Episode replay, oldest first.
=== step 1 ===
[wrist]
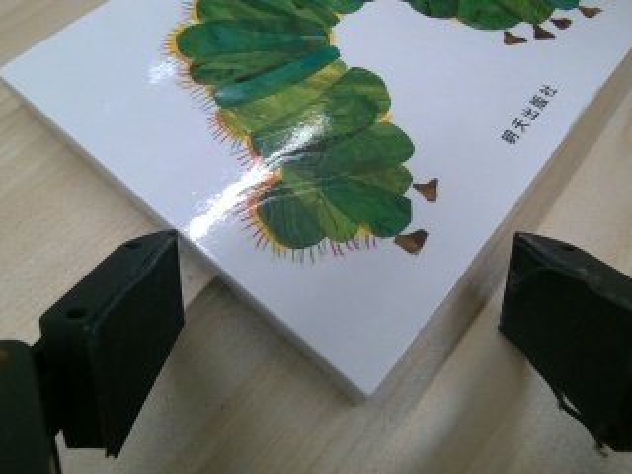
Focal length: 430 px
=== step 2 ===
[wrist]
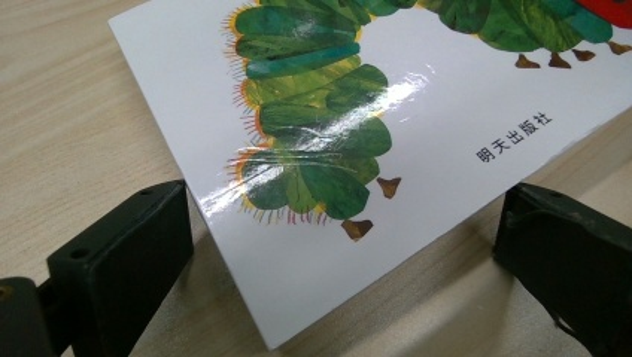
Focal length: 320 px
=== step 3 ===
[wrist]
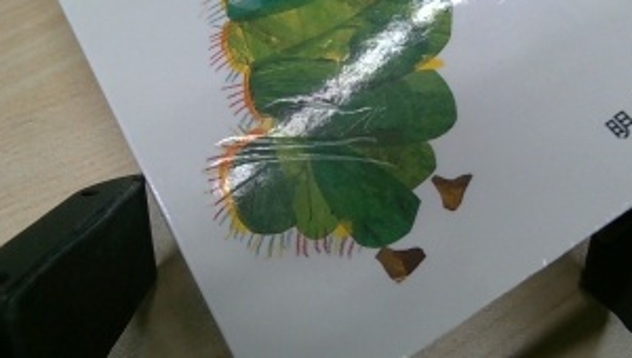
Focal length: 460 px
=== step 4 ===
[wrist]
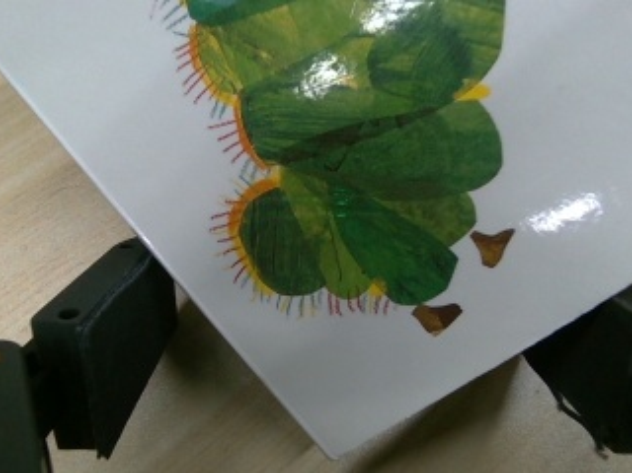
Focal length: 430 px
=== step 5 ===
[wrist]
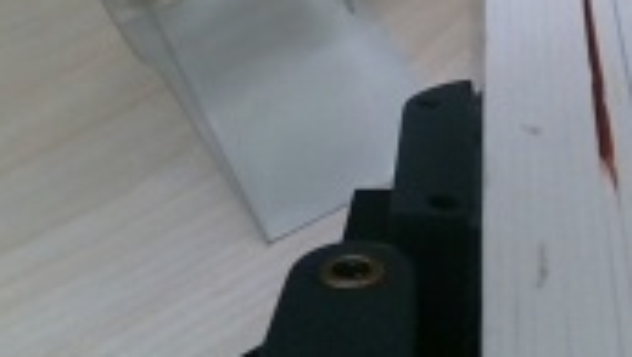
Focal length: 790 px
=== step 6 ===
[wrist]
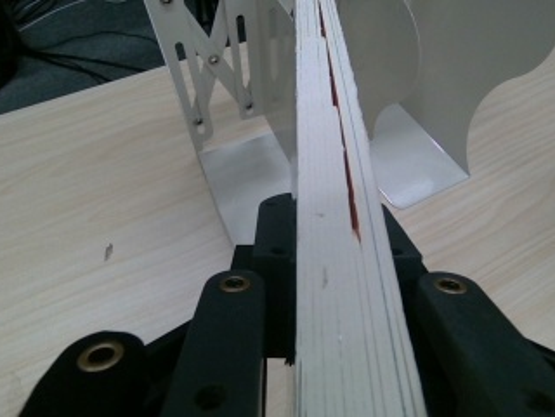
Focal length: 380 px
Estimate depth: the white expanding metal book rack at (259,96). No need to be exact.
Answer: 347 millimeters.
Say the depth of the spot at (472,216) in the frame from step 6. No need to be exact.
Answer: 325 millimeters.
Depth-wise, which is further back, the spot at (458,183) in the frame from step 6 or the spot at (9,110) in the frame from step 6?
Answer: The spot at (9,110) in the frame from step 6.
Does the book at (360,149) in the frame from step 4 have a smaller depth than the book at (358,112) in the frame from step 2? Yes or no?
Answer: Yes.
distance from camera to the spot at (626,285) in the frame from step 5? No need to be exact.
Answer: 69 millimeters.
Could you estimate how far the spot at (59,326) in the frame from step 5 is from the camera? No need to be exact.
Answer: 310 millimeters.
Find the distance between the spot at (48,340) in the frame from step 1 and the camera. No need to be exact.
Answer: 61 millimeters.
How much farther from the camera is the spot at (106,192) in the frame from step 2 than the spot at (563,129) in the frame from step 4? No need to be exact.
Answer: 47 millimeters.
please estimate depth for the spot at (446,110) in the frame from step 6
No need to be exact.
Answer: 344 millimeters.
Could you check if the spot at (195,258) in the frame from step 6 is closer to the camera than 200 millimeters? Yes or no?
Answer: No.
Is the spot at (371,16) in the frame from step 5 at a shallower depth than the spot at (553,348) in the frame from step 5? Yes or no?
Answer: No.
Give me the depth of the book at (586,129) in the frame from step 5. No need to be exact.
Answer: 79 millimeters.
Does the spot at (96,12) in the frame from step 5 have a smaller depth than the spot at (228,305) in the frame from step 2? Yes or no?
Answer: No.
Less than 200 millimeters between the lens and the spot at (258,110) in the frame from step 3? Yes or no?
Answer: Yes.
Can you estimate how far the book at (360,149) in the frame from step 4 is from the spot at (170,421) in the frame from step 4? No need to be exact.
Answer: 73 millimeters.
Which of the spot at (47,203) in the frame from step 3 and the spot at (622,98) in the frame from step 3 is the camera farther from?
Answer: The spot at (47,203) in the frame from step 3.
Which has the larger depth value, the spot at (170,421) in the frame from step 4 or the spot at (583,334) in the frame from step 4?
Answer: The spot at (170,421) in the frame from step 4.
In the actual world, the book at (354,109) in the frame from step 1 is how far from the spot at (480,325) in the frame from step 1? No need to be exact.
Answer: 62 millimeters.
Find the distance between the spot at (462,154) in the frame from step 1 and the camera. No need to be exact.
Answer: 105 millimeters.
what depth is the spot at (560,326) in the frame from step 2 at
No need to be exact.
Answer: 85 millimeters.
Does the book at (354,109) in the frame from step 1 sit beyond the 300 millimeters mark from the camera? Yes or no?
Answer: No.
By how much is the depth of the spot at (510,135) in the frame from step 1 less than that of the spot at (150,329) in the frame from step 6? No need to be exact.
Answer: 168 millimeters.
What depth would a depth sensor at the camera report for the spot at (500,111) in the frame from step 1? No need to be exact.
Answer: 114 millimeters.
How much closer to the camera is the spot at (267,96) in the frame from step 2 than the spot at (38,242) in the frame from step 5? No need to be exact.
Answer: 233 millimeters.
